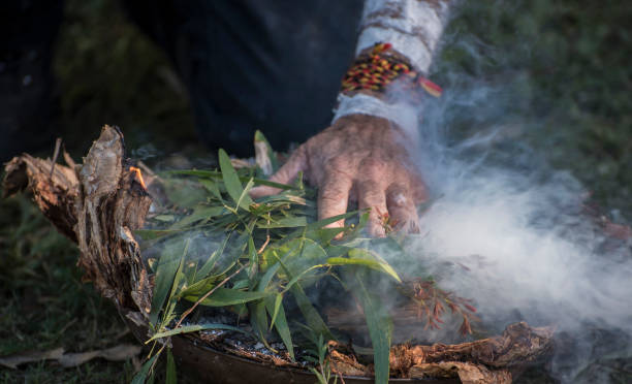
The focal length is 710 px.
**Question:** What's the distance to the eucalyptus leaf at x=195, y=330 from the camera position? Roughly is fine.
**Answer:** About 50 cm.

**Question:** will need to grip the piece of bark at x=112, y=222, how wide is it
Roughly is fine.
**Answer:** About 5 cm.

**Question:** How far is the piece of bark at x=112, y=222 from me, looking through this camera? Roughly is fine.
**Answer:** About 51 cm.

**Question:** What's the z-distance of the twig at x=208, y=295 from the camera? Roughly is fine.
**Answer:** About 50 cm.

